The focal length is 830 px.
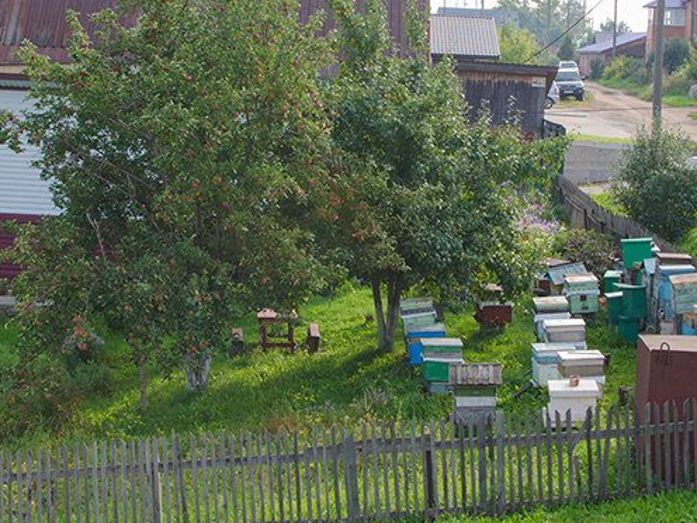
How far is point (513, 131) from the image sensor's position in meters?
13.8

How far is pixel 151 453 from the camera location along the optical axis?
880 centimetres

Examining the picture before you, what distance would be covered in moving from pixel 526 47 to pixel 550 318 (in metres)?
46.9

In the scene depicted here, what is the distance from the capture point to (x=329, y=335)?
16.0 m

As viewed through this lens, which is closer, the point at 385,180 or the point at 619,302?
the point at 385,180

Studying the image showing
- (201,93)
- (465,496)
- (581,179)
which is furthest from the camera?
(581,179)

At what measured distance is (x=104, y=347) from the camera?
15.5m

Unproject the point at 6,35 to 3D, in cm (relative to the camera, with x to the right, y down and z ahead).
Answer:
(-816, -537, 1935)

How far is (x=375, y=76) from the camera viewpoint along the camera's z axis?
507 inches

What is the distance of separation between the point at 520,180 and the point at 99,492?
8253 mm

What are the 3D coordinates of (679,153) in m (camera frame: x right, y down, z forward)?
(7.73, -2.52, 19.50)

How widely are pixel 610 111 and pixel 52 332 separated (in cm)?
4145

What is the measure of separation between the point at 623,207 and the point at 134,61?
43.3 ft

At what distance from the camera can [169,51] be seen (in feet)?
37.0

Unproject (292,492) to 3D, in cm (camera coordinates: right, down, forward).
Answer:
(-64, 264, 951)

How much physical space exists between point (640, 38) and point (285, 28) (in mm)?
66605

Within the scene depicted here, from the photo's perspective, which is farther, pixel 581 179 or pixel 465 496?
pixel 581 179

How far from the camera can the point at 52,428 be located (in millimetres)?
11927

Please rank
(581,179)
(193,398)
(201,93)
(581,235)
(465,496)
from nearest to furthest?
(465,496), (201,93), (193,398), (581,235), (581,179)

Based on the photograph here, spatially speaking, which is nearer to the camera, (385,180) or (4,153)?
(385,180)

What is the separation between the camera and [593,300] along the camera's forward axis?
49.2 ft

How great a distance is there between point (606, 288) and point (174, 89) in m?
8.94

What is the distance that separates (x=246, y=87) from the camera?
1104 centimetres
